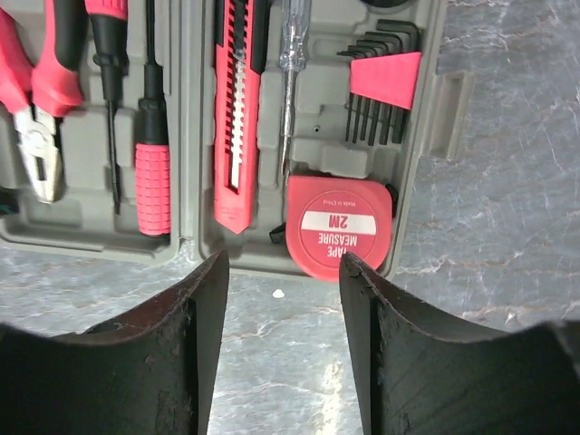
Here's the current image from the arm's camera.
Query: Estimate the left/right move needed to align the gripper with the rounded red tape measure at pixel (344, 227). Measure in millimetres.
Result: Best guess: 34 millimetres right.
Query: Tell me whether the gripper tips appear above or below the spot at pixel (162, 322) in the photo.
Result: The gripper tips appear above the spot at pixel (162, 322) in the photo.
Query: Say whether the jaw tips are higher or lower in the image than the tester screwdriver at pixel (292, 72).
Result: The jaw tips are lower in the image.
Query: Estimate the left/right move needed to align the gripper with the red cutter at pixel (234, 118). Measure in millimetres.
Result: Best guess: 27 millimetres left.
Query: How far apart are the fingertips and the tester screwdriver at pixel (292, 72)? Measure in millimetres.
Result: About 102 millimetres straight-line.
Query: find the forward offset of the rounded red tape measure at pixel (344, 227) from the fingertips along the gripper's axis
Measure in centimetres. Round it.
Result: 4 centimetres ahead.
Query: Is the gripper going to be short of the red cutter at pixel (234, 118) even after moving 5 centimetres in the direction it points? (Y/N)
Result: Y
